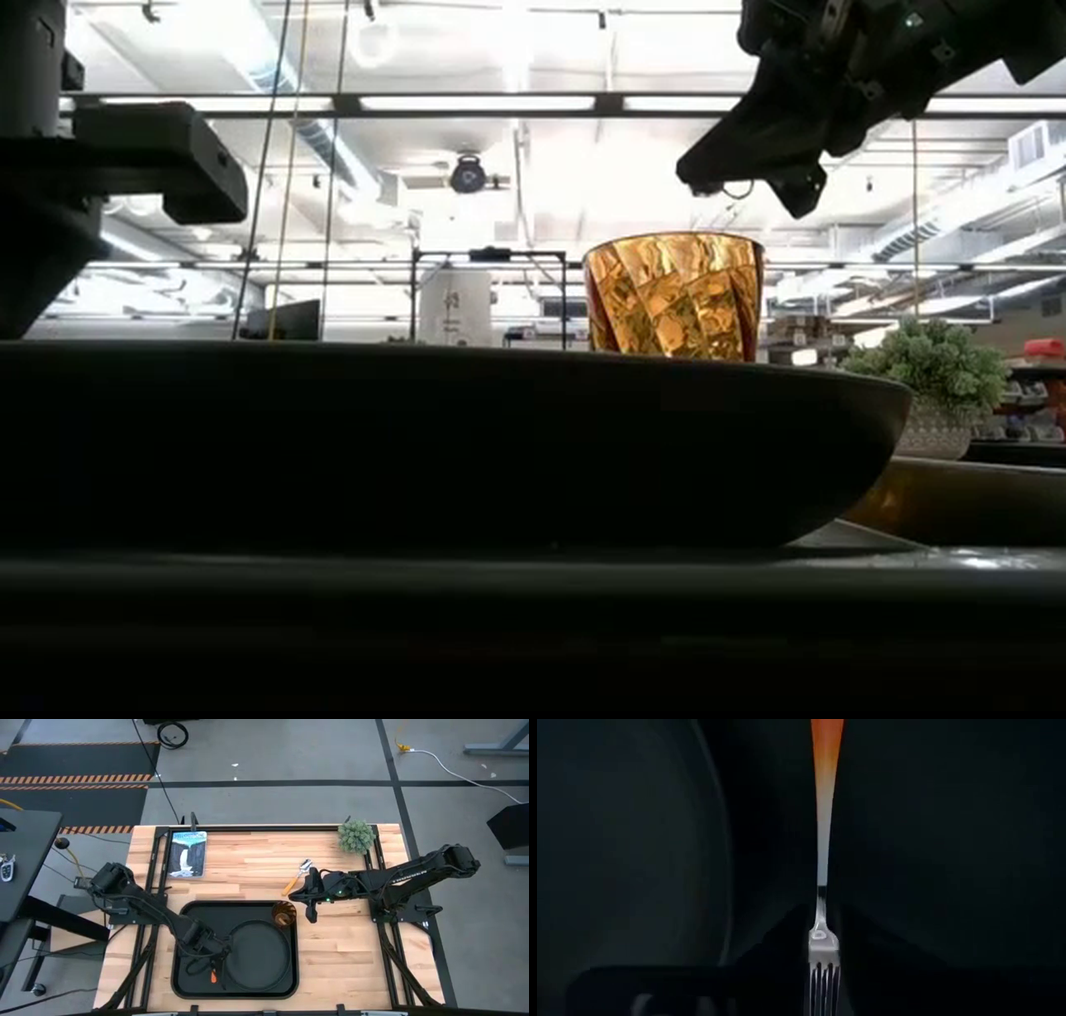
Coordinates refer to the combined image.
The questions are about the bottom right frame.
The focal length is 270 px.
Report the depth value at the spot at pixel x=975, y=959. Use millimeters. 141 mm.
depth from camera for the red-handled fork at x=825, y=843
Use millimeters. 132 mm.
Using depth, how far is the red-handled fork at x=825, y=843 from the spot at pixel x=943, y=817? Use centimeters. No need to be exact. 6 cm.
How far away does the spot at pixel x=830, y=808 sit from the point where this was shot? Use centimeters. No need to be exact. 13 cm.
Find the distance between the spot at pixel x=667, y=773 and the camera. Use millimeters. 127 mm.
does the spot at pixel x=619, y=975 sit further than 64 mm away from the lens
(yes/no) No.
